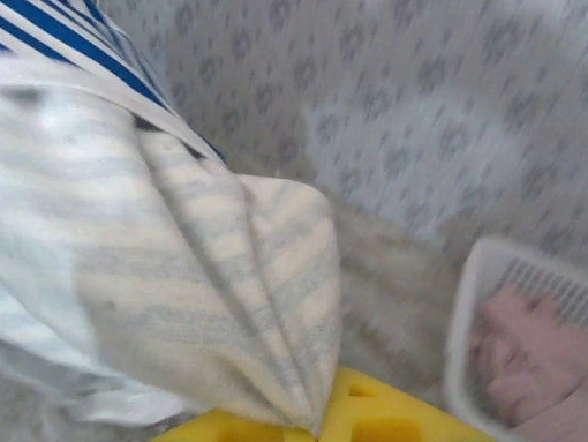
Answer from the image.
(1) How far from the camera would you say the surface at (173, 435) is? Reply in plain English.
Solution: The surface at (173, 435) lies at roughly 2.7 in from the camera.
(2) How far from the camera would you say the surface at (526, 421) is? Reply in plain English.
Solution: The surface at (526, 421) lies at roughly 15.3 in from the camera.
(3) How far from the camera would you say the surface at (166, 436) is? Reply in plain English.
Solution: The surface at (166, 436) lies at roughly 2.7 in from the camera.
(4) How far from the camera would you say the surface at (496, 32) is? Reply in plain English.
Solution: The surface at (496, 32) lies at roughly 19.5 in from the camera.
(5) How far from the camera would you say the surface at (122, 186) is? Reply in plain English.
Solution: The surface at (122, 186) lies at roughly 3.1 in from the camera.
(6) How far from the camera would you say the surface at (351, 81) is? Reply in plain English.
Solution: The surface at (351, 81) lies at roughly 24.3 in from the camera.
